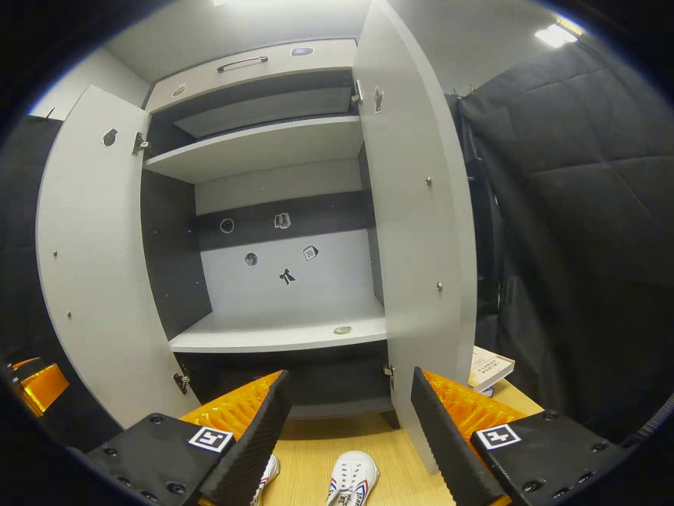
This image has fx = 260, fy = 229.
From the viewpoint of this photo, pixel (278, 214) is 68 cm away.
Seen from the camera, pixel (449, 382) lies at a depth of 11 cm.
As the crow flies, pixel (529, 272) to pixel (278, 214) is 92 cm.
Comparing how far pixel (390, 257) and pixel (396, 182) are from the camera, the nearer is pixel (396, 182).
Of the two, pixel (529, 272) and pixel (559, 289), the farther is pixel (529, 272).
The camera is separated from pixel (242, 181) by 67 cm.
